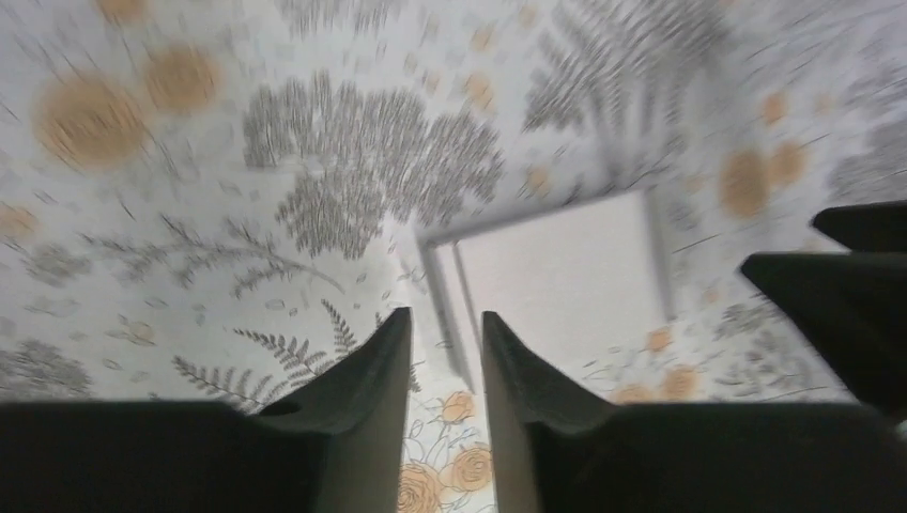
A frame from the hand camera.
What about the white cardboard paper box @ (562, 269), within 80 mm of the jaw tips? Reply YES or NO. NO
